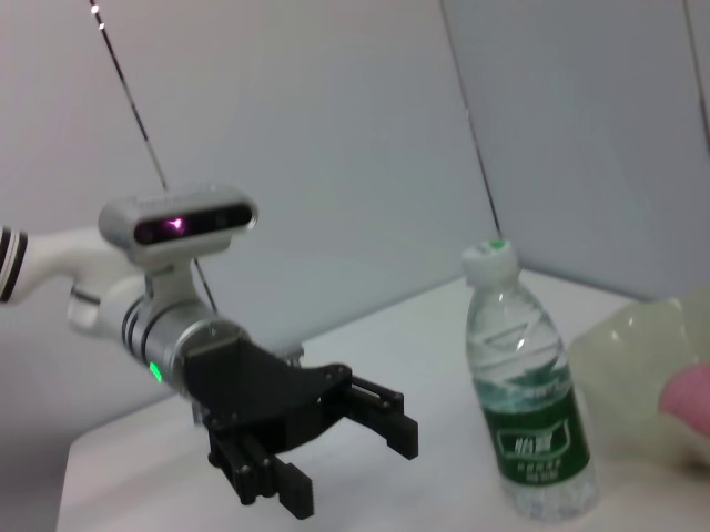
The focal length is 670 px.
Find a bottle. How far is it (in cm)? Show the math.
Pixel: (518, 366)
Edges: (477, 393), (569, 369)
Apparent span = √((569 − 477)² + (393 − 369)²) = 95 px
Actual span ≈ 5.7 cm
Depth = focal length × actual span ÷ apparent span = 670 × 5.7 ÷ 95 = 40.2 cm
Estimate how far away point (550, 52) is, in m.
0.690
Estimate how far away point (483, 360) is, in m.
0.404
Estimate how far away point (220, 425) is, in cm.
34.6
